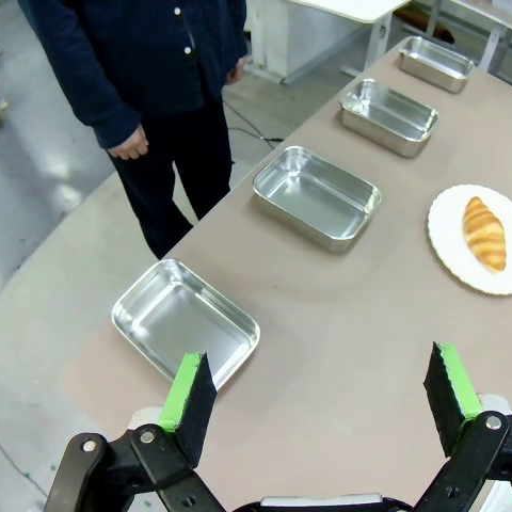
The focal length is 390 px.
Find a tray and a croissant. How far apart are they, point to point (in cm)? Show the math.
Tray: pixel (186, 323), depth ≈ 52.4 cm
Croissant: pixel (484, 232), depth ≈ 58.7 cm
Offset across the image ≈ 49.1 cm
Depth offset = 58.7 - 52.4 = 6.3 cm
Straight-line distance = √(offset across the image² + depth offset²) = √(49.1² + 6.3²) = 49.5 cm
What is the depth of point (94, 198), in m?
1.79
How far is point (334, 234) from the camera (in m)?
0.60
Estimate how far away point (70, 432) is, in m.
1.25
